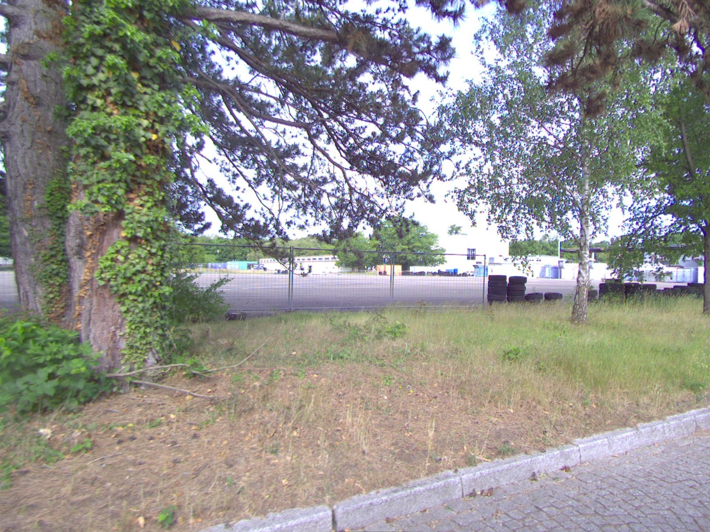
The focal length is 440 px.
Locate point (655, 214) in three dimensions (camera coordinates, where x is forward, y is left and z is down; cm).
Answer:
(1475, -1049, -172)

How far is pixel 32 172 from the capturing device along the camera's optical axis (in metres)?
5.61

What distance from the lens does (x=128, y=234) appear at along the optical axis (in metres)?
3.89

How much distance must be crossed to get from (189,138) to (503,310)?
26.7 ft

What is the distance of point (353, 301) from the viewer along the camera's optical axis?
695 inches

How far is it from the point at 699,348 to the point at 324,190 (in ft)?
25.6

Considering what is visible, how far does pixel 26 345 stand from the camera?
3693 millimetres

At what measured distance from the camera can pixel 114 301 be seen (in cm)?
395

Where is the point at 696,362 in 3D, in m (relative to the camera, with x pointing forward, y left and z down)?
(5.78, -4.72, 1.28)

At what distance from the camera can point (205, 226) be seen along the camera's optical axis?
13.0 meters

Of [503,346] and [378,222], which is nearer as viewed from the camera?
[503,346]

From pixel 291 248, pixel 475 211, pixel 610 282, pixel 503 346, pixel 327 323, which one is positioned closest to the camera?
pixel 503 346

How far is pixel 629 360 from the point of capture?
5.54 meters

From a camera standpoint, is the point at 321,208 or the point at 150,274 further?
the point at 321,208

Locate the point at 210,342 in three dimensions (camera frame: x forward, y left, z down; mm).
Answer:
(6548, 2112, 1086)

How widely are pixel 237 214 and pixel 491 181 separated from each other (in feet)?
20.6

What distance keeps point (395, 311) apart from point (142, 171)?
7694 mm

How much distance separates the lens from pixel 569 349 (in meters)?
5.77

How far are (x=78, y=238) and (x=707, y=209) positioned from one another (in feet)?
46.4

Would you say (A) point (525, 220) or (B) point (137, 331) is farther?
(A) point (525, 220)

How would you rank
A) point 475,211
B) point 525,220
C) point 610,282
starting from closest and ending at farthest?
point 525,220 < point 475,211 < point 610,282

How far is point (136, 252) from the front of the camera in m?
3.98

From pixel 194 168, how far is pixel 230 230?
1617 millimetres
